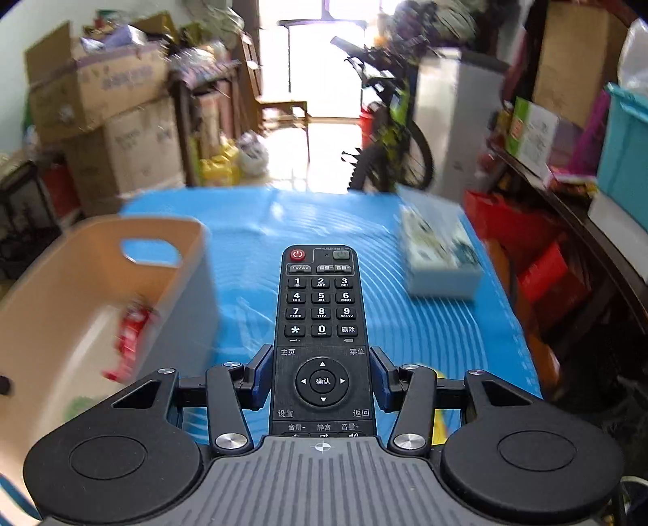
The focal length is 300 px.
Compute the depth difference, pixel (555, 158) minus the tissue box near (440, 259). Answer: 31.2 centimeters
Range to the basket near (73, 308)? Answer: 27.0 centimeters
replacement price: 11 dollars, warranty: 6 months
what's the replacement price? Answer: the replacement price is 11 dollars.
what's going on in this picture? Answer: a black gripper is at a remote control over a blue-covered surface in a cluttered room with boxes and a bike in the back.
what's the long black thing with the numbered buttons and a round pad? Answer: a remote control
Compare the depth of the blue mat near (405, 332) and the black remote control near (320, 320); which is closer to the camera? Answer: the black remote control
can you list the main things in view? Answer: remote, plastic bin, blue covering, cardboard boxes, bike, chair
